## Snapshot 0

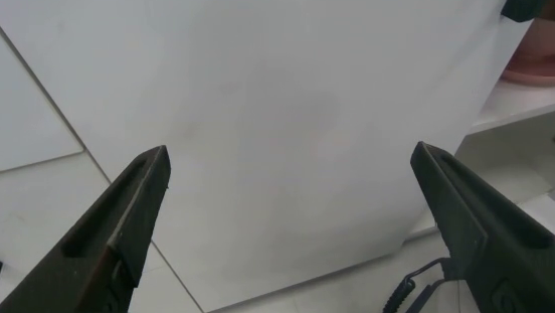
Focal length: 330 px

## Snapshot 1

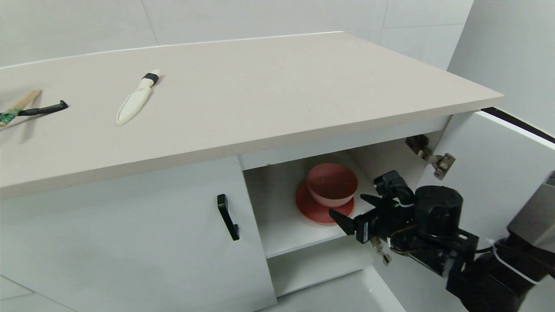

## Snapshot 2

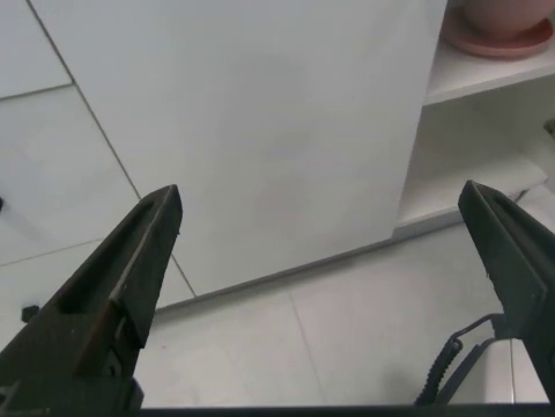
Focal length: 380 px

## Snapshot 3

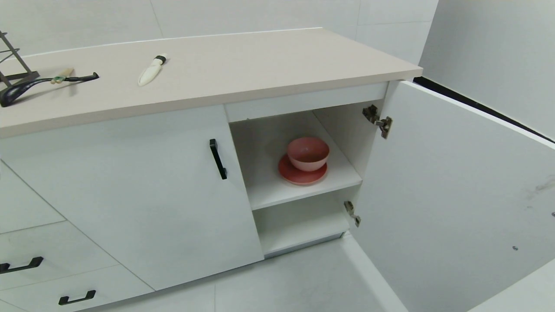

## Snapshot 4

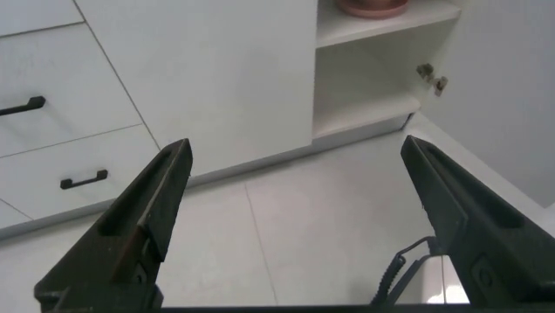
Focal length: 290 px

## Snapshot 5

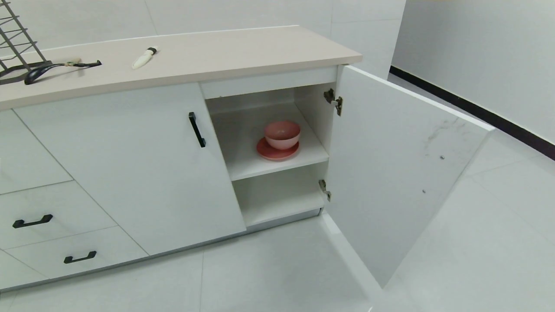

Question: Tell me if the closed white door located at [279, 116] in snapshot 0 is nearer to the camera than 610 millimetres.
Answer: Yes

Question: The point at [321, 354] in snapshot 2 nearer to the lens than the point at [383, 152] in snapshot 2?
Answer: No

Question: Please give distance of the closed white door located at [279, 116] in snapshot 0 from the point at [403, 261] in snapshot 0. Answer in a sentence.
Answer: That's roughly 596 millimetres.

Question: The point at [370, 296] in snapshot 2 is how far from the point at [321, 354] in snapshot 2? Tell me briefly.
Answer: Somewhere around 155 millimetres.

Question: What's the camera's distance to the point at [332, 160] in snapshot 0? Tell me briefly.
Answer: Looks like 324 millimetres.

